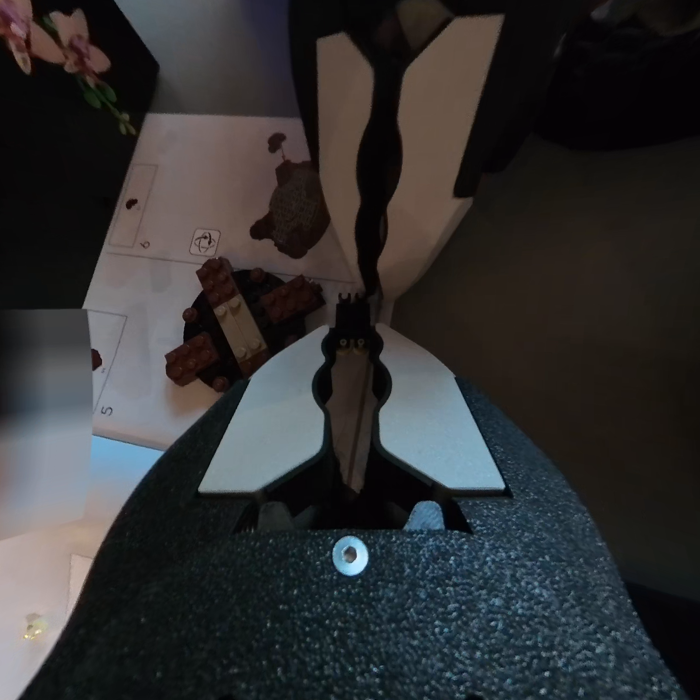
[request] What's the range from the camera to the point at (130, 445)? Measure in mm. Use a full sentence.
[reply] Along the camera's viewing axis, the point at (130, 445) is 154 mm out.
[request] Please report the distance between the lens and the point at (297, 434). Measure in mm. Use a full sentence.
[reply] The distance between the lens and the point at (297, 434) is 76 mm.
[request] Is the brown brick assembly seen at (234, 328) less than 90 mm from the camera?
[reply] No
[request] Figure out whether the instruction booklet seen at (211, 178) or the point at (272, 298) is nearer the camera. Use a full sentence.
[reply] Between the point at (272, 298) and the instruction booklet seen at (211, 178), the lens is nearest to the point at (272, 298).
